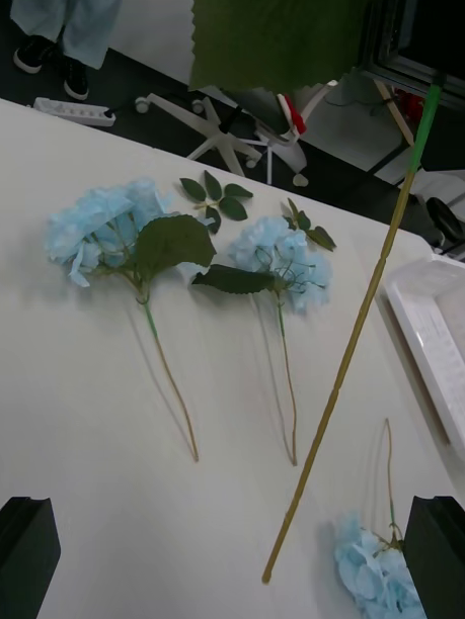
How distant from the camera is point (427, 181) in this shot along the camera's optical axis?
3.586 m

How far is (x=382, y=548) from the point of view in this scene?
17.45 inches

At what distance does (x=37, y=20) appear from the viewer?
1.481 metres

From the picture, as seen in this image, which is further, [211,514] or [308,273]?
[308,273]

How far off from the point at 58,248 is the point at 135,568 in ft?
0.902

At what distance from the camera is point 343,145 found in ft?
9.547

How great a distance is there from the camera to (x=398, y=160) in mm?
3272

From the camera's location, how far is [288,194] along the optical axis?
750 millimetres

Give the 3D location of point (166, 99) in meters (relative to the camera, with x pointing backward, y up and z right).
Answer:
(-1.989, 1.059, -0.331)

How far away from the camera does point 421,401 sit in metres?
0.712

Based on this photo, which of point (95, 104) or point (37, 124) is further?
point (95, 104)

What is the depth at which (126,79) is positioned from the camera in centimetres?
185.8

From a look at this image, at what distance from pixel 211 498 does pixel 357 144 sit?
3063 mm

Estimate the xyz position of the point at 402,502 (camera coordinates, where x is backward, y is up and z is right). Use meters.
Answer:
(-0.552, -0.272, 0.239)

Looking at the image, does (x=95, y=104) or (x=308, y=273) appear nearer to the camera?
(x=308, y=273)

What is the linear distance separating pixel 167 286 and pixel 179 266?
0.039 m

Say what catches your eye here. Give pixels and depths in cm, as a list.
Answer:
- big dark green leaf (276,38): 17.2 cm

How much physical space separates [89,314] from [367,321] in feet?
1.657
